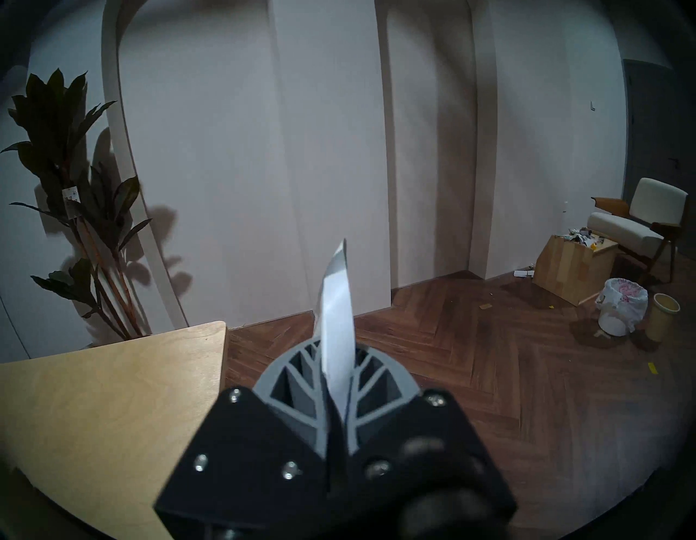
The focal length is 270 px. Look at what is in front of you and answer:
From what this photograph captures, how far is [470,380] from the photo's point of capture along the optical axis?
1.13m

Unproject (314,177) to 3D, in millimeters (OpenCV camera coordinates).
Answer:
(-133, -455, 1311)

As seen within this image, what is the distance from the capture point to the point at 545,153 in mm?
1692

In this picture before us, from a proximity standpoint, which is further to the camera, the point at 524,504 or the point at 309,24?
the point at 309,24

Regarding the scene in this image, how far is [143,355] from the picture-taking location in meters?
0.35

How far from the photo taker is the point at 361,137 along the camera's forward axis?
51.28 inches

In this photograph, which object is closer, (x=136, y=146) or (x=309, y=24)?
(x=309, y=24)

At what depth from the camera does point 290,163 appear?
1.34m

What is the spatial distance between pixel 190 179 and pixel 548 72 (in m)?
2.42

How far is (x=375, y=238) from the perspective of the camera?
1.53 metres

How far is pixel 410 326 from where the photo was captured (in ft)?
5.00

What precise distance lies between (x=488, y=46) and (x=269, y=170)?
5.074ft

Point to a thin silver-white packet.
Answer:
[337,331]

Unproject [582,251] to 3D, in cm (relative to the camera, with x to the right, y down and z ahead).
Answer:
(146.0, -10.3, 138.8)

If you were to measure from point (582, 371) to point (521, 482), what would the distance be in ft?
2.23

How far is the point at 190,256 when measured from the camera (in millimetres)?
1442

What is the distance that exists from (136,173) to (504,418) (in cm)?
201.5

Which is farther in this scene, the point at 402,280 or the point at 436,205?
the point at 402,280
